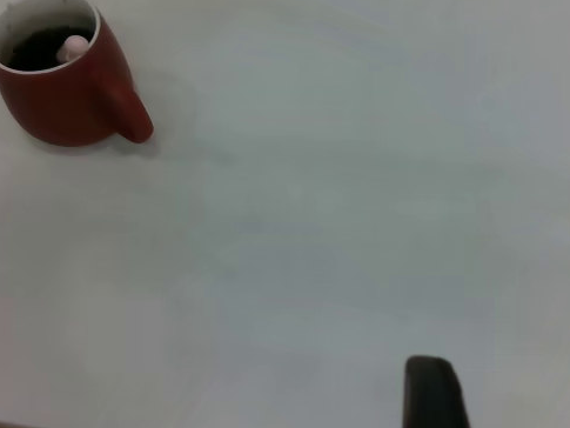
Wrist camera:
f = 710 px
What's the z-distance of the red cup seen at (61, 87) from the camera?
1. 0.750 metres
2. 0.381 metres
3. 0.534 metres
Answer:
3
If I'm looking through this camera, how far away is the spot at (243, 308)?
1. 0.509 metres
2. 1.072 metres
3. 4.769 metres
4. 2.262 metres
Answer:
1
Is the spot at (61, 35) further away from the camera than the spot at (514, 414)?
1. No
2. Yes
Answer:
2
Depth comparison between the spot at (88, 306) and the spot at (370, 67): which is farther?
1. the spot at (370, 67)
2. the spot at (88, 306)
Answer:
1
